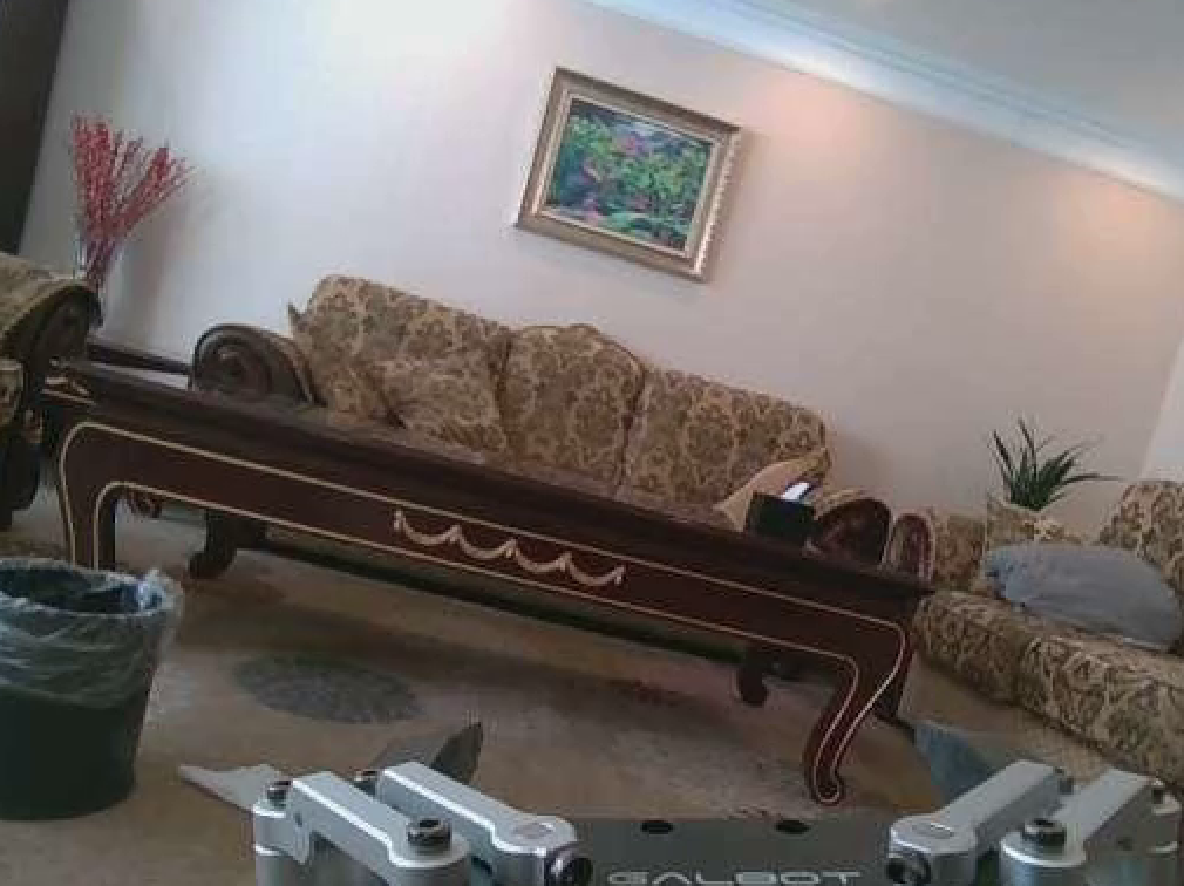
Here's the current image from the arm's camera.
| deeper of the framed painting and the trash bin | the framed painting |
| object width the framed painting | 0.8 m |
